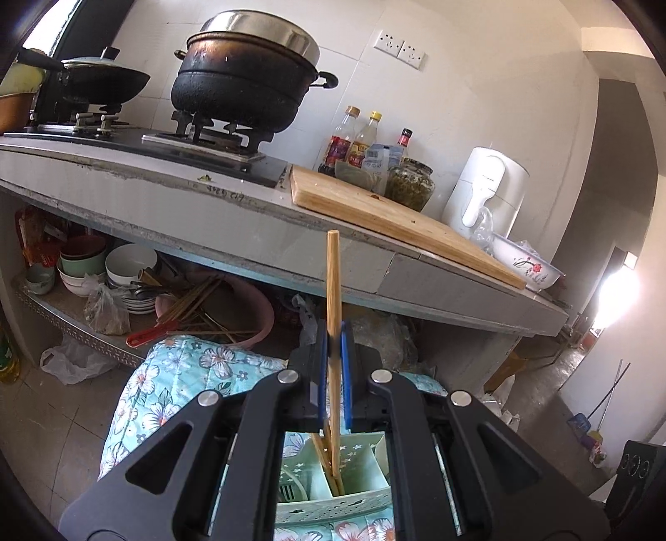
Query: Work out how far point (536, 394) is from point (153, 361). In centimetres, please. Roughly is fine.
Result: 254 cm.
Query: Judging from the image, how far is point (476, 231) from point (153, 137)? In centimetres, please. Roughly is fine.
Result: 73 cm.
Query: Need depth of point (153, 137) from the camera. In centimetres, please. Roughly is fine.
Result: 31 cm.
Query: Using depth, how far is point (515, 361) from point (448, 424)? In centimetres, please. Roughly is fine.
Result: 123 cm.
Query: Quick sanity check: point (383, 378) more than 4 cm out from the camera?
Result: Yes.
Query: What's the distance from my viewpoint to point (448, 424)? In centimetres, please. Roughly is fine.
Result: 6 cm.
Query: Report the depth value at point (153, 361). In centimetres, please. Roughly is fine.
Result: 30 cm.
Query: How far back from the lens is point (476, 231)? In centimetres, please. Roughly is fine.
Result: 58 cm.
